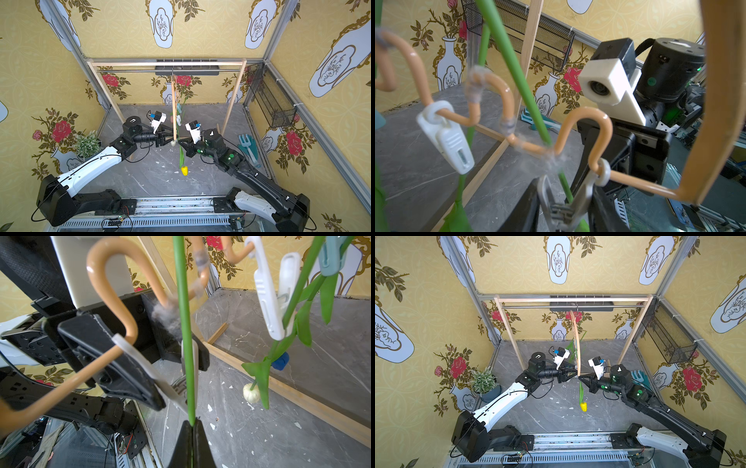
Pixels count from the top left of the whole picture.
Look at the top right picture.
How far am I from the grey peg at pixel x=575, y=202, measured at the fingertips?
1.5 centimeters away.

